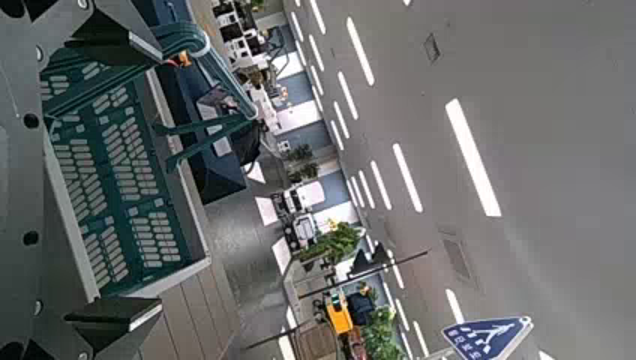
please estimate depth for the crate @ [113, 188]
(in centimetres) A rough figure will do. Approx. 38 centimetres.
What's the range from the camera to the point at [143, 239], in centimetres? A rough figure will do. Approx. 39 centimetres.
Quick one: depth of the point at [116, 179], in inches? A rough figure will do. Approx. 15 inches.
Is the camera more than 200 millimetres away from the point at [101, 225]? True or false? True.
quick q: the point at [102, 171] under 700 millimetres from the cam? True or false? True.
